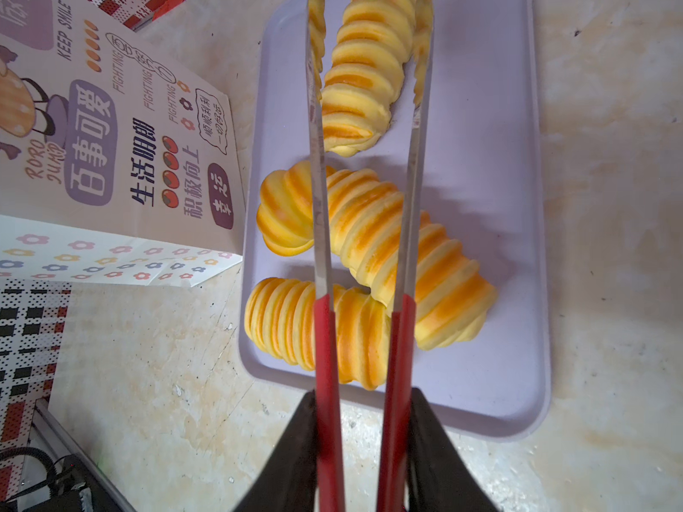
the surface at [335, 426] distance from the surface at [373, 191]: 15.0 cm
the surface at [36, 307] observed depth: 62.7 cm
the surface at [214, 354]/the surface at [545, 242] farther from lens: the surface at [214, 354]
the surface at [261, 371] distance from viewpoint: 28.8 cm
viewer distance to the surface at [373, 191]: 19.8 cm
straight-line distance the surface at [545, 242] to the surface at [261, 371]: 26.0 cm
Distance (the surface at [36, 307], the surface at [446, 181]): 82.0 cm
the surface at [446, 181] depth from viewpoint: 20.6 cm
